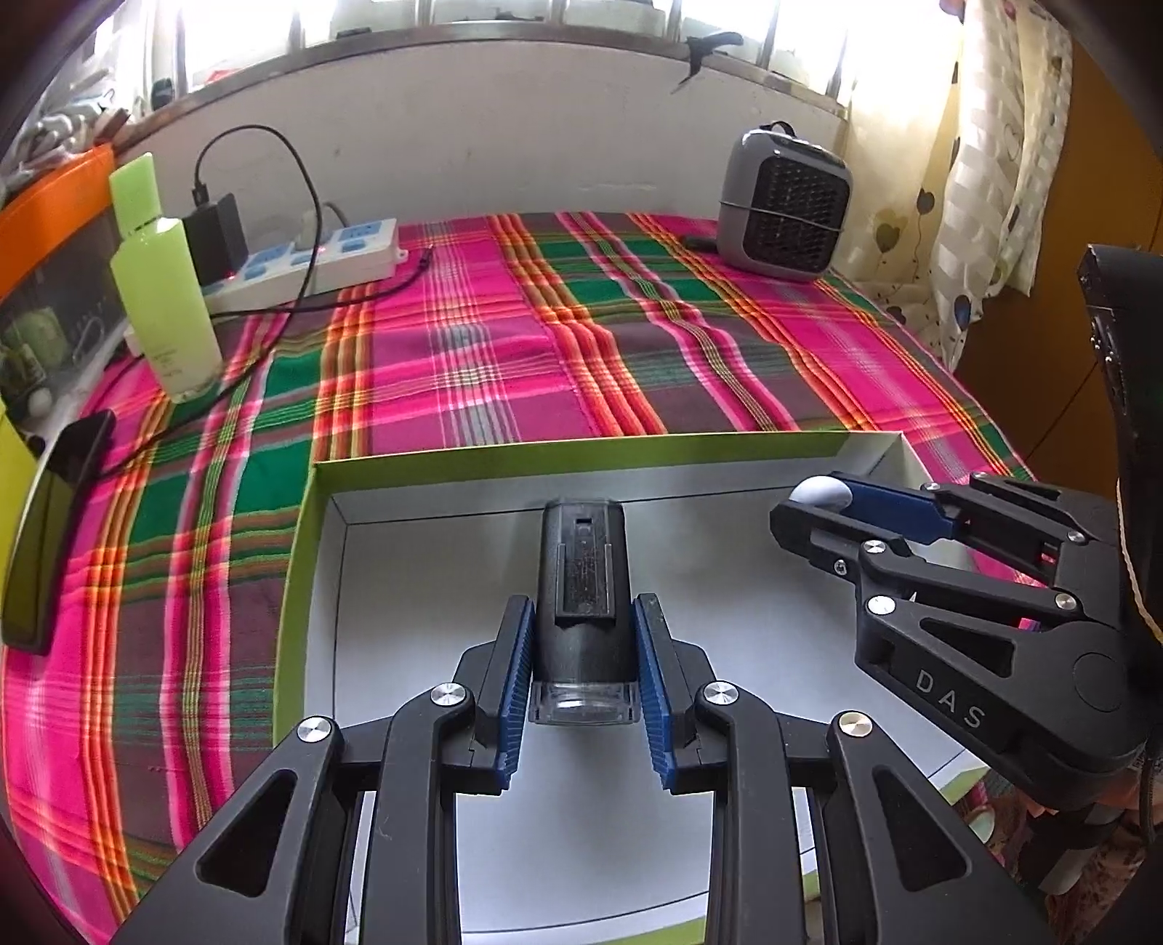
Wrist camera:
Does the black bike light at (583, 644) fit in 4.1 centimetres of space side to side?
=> yes
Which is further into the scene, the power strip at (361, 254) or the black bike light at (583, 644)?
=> the power strip
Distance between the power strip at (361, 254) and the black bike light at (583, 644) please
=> 29.8 centimetres
